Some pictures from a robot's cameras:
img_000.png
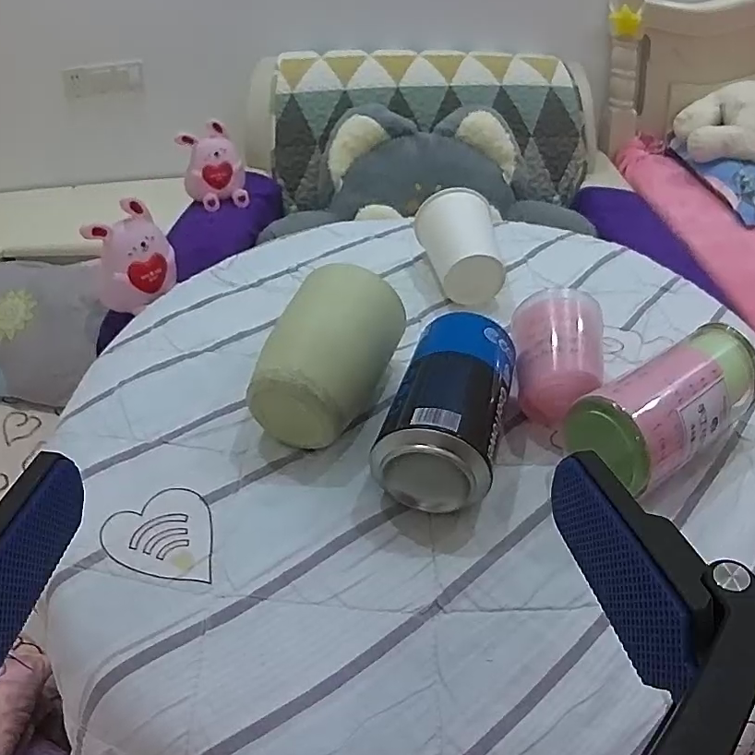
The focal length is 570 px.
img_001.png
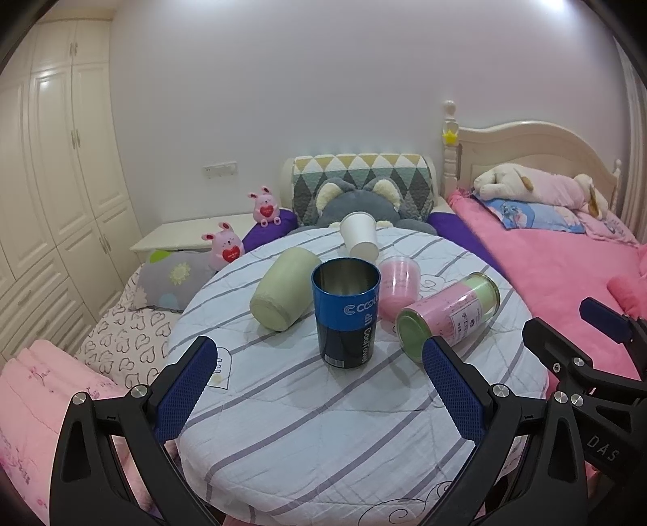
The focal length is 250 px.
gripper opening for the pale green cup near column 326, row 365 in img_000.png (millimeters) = 75
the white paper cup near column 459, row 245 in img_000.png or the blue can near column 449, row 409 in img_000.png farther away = white paper cup
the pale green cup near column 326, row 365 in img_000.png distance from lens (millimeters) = 311
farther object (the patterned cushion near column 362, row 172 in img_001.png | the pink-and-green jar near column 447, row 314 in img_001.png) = patterned cushion
